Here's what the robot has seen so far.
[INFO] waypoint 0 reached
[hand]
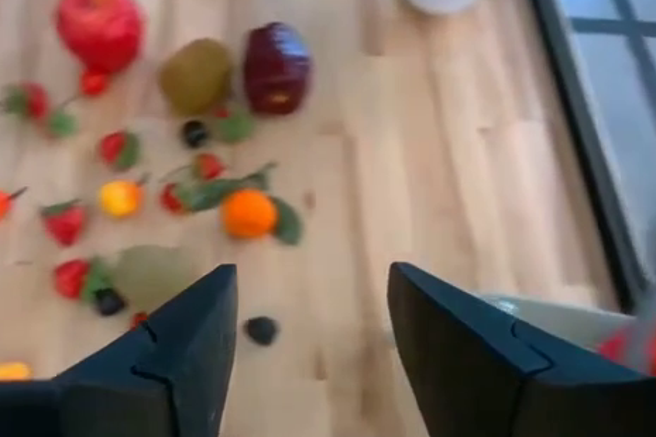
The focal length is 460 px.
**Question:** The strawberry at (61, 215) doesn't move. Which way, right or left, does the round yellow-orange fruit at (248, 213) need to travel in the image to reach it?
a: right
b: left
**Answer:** b

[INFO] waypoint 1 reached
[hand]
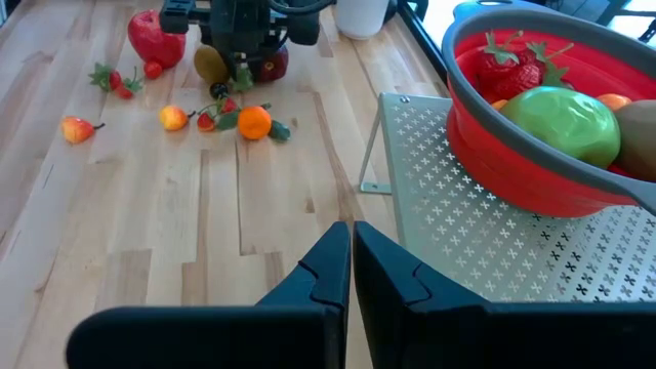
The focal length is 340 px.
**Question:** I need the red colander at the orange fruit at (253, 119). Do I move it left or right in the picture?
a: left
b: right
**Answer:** a

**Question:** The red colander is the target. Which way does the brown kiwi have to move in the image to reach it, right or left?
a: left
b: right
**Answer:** b

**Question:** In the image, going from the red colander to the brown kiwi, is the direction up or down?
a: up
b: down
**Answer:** a

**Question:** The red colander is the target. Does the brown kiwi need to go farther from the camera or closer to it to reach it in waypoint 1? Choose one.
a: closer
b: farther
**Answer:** a

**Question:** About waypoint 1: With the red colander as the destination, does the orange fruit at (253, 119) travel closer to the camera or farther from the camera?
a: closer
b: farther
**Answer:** a

